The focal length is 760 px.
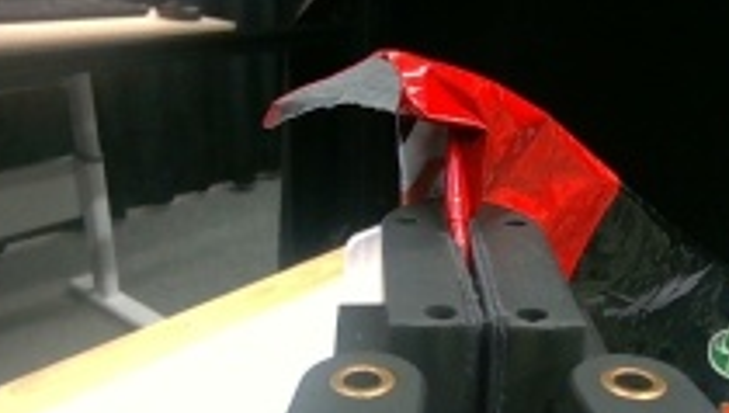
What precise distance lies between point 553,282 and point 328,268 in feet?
1.960

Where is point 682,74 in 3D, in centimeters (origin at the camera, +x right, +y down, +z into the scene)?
(42.3, -17.4, 100.1)

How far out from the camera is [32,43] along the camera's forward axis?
4.009 ft

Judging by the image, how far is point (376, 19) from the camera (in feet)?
4.882

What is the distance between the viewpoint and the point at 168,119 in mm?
2482

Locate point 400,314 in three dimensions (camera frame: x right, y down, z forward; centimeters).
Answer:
(0.4, 1.2, 8.4)

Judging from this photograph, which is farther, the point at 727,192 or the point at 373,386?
the point at 727,192

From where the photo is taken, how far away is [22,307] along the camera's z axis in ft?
6.363

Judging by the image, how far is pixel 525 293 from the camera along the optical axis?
88 millimetres

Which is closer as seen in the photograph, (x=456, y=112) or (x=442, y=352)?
(x=442, y=352)

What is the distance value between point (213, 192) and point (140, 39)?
144.3 centimetres

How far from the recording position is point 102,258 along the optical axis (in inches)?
74.51

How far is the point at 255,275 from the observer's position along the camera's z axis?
213.6 centimetres

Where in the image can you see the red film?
[501,161]

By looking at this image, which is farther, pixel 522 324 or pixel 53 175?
pixel 53 175

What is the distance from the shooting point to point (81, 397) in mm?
460

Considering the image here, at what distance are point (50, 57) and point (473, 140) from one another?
4.064ft

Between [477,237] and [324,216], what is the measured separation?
154.5cm
